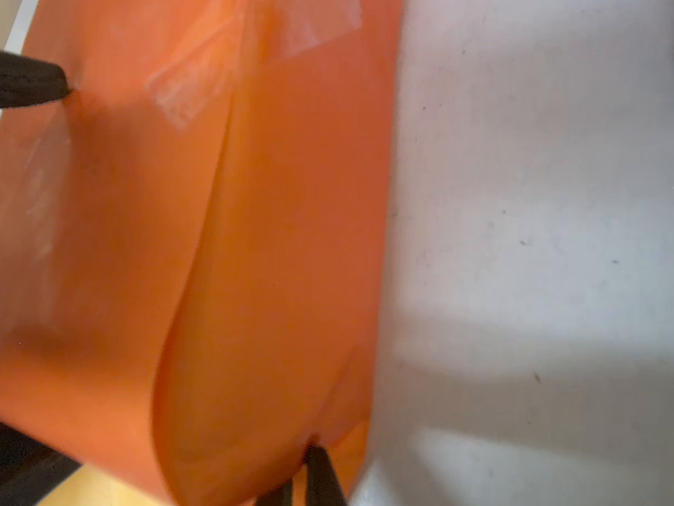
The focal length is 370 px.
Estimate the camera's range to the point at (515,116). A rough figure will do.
11 centimeters.

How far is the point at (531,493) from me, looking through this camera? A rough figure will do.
9 centimeters.

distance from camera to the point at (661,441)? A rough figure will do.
8 centimeters.

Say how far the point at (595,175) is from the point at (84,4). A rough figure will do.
15 centimeters.

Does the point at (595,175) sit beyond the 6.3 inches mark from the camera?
No.

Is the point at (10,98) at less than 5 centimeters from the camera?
No.

